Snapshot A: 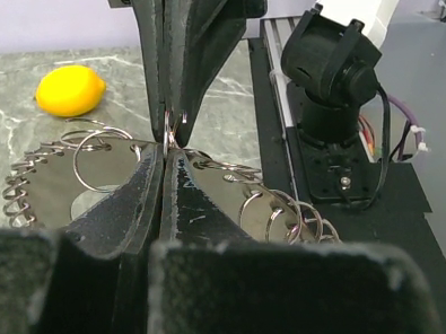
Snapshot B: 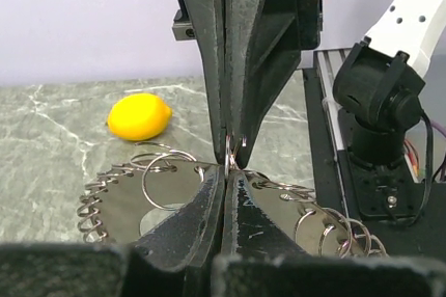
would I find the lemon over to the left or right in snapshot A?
left
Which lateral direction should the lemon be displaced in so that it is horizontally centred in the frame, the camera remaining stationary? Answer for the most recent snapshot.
right
